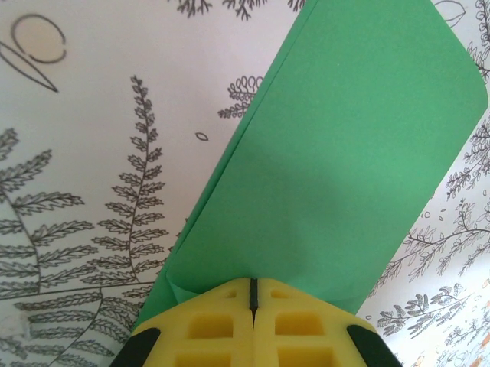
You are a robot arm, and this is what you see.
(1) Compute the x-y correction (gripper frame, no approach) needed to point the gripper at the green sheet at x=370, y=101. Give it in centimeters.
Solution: You'd move 3.5 cm right and 5.5 cm up.
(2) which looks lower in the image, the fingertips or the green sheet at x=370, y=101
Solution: In the image, the fingertips appear lower than the green sheet at x=370, y=101.
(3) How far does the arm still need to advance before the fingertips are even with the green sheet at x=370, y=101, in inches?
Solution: 0.9 in or so.
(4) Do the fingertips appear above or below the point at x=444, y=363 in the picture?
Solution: In the picture, the fingertips are above the point at x=444, y=363.
